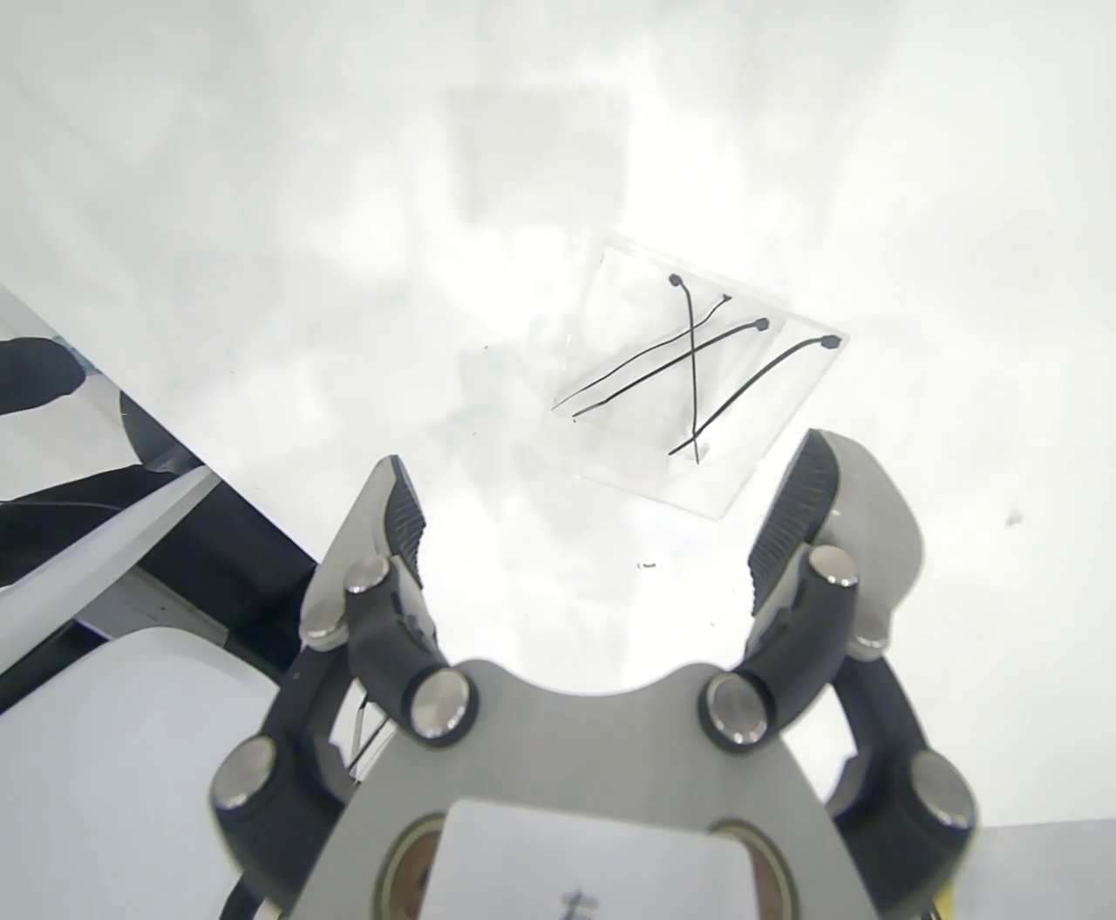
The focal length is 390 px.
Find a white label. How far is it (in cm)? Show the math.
Pixel: (506, 861)
Opposite edges: (436, 859), (749, 859)
Apparent span = 749 - 436 = 313 px
True span: about 3.4 cm
Depth = focal length * true span / apparent span = 390 * 3.4 / 313 = 4.2 cm
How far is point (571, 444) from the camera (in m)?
0.207
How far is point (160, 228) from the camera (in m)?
0.164
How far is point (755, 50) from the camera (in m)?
0.129
